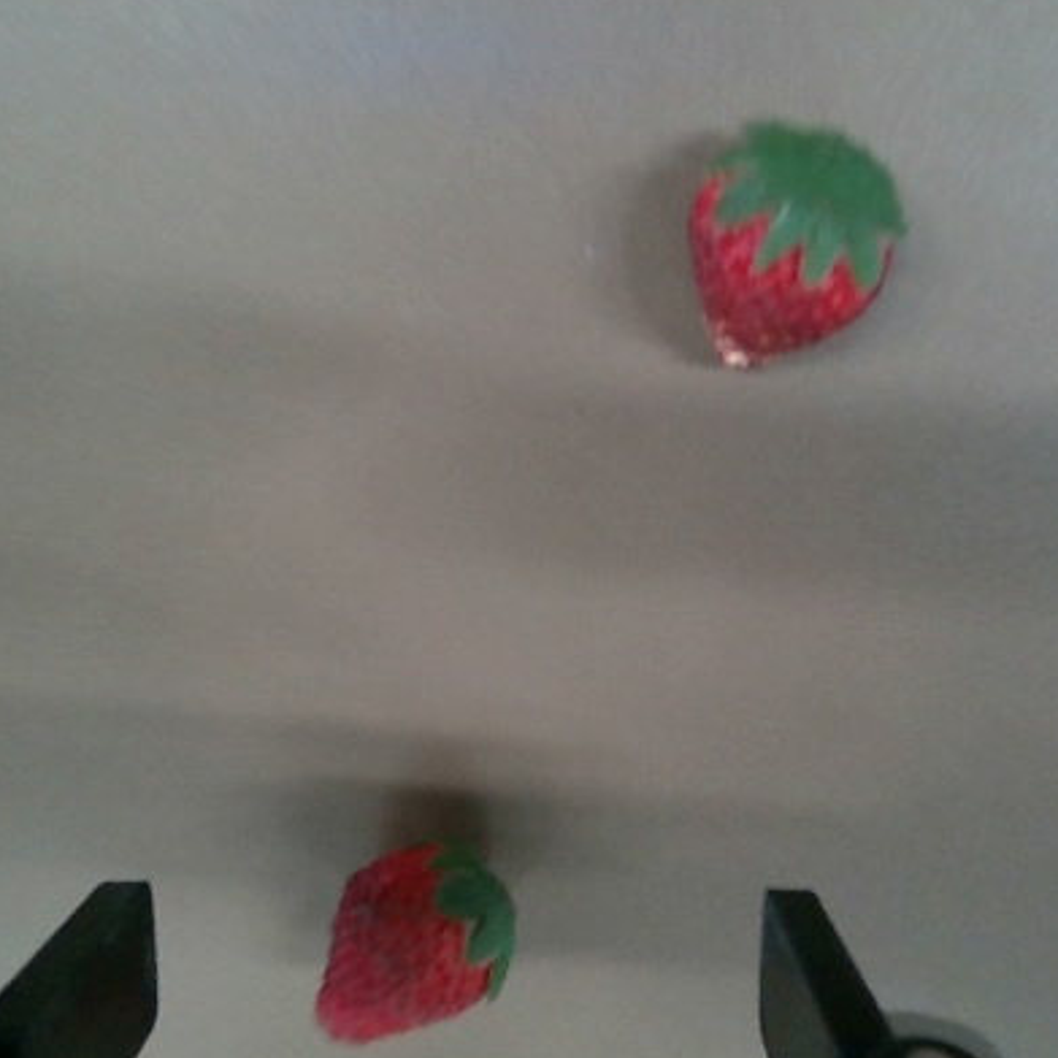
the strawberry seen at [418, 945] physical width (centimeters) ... 4
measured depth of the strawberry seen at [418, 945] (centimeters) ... 19
